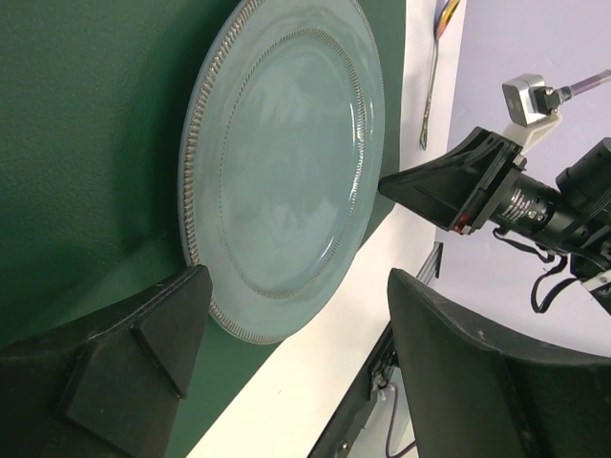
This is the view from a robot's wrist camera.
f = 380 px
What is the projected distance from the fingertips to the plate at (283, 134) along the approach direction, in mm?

Roughly 102mm ahead of the tips.

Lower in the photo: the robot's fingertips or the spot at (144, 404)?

The spot at (144, 404) is lower in the photo.

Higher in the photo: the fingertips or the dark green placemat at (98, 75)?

The dark green placemat at (98, 75) is higher in the photo.

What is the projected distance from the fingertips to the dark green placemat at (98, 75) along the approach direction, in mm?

Roughly 42mm ahead of the tips.

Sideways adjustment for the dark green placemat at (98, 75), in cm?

Roughly 7.0cm left for the dark green placemat at (98, 75).

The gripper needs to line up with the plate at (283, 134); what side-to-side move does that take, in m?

Around 0.012m left.

